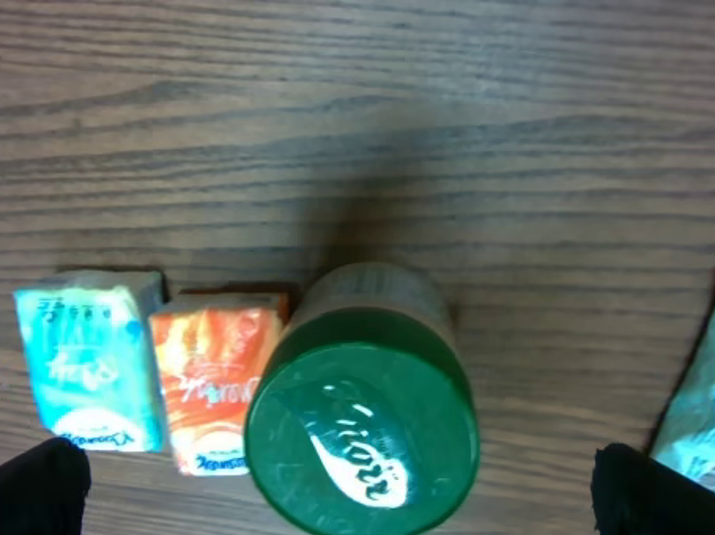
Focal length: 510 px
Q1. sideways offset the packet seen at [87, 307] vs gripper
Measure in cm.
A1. 10.1 centimeters to the left, more or less.

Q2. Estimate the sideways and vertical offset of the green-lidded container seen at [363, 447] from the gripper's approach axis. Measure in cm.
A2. To center the green-lidded container seen at [363, 447] on the tool axis, the gripper moves 0.3 centimeters to the right and 2.3 centimeters down.

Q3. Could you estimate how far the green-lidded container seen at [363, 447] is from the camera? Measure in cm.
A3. The camera is 13.2 centimeters from the green-lidded container seen at [363, 447].

